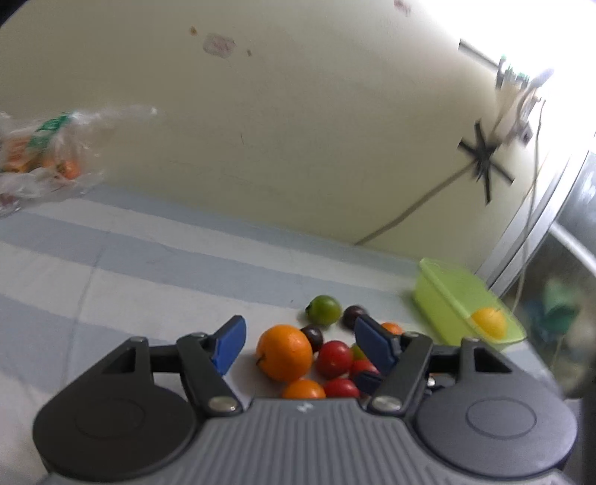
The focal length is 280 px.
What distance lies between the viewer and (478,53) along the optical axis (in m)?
0.30

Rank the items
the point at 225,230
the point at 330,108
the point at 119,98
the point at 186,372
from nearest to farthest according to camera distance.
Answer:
1. the point at 186,372
2. the point at 119,98
3. the point at 330,108
4. the point at 225,230

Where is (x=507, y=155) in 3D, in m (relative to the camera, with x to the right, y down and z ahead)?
(0.426, -0.212, 0.444)

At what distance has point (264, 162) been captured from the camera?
351 mm

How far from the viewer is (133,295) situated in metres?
0.21

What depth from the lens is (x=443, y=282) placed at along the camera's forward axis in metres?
0.41

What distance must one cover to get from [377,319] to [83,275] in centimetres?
31.9

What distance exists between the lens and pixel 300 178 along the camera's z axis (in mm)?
379

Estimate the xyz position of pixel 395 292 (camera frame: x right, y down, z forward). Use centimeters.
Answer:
(13.4, 5.4, 39.9)

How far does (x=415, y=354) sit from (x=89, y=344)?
204 millimetres

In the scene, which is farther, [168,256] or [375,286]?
[375,286]

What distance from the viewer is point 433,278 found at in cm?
33.9

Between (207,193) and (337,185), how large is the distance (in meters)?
0.19

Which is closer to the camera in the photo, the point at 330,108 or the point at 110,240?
the point at 110,240

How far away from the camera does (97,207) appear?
28.3cm

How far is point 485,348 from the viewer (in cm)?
7.8

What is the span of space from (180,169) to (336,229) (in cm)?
25.6

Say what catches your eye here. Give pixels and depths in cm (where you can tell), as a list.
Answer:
- clear plastic bag [45, 157]
- light green tub [451, 299]: 29.7 cm
- striped cloth [149, 261]: 25.0 cm
